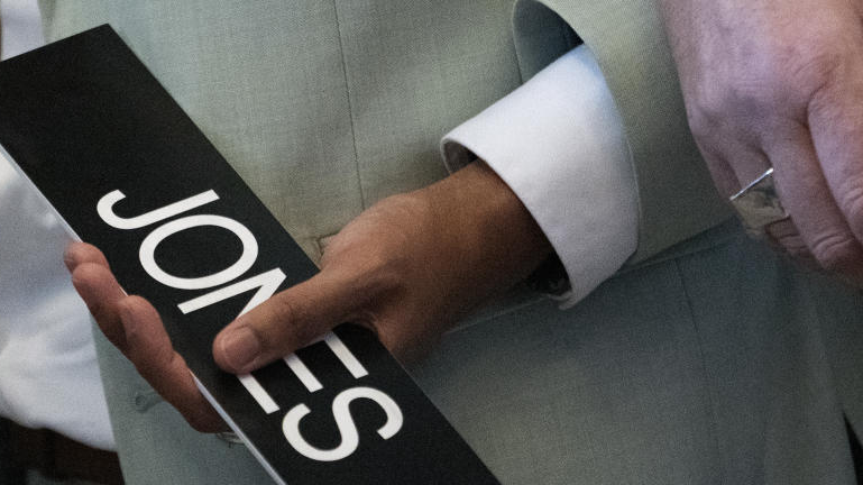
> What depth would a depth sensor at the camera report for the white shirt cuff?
approximately 26.3 in
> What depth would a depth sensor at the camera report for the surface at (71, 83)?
approximately 26.2 in
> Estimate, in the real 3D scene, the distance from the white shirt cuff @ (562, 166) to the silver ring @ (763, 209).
approximately 3.2 in
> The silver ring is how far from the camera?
approximately 25.0 in
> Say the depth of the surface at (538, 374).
approximately 27.1 in
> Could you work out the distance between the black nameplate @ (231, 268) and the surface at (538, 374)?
approximately 5.8 in
